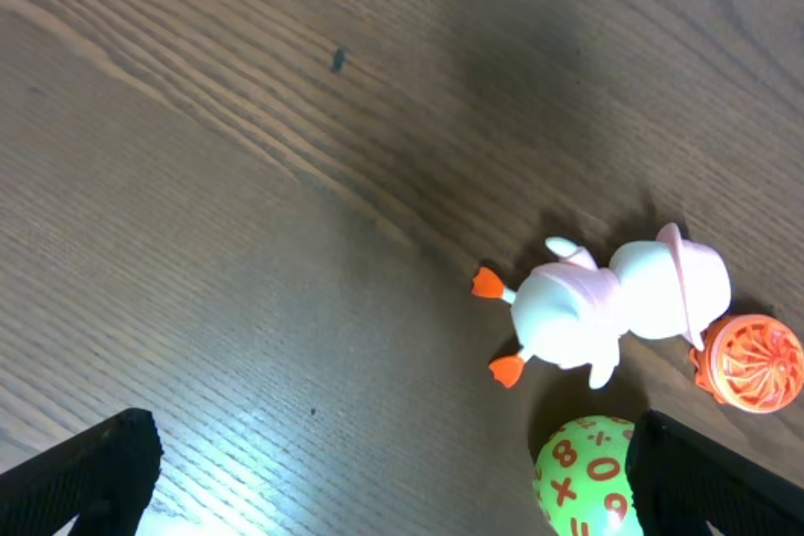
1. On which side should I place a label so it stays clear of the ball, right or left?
left
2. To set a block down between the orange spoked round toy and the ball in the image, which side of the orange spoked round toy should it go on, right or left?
left
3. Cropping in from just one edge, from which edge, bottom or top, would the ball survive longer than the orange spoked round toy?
top
